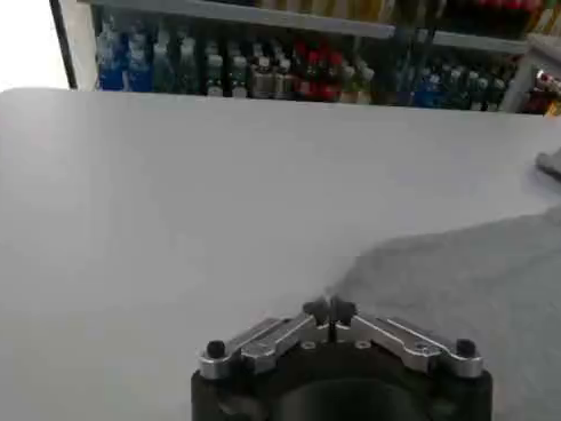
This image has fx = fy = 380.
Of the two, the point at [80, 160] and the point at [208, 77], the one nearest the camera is the point at [80, 160].
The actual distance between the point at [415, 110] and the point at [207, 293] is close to 15 inches.
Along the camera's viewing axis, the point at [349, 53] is 52 inches out.
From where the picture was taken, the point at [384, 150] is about 16 inches away.
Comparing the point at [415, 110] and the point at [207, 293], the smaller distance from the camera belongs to the point at [207, 293].
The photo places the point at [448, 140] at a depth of 17 inches.
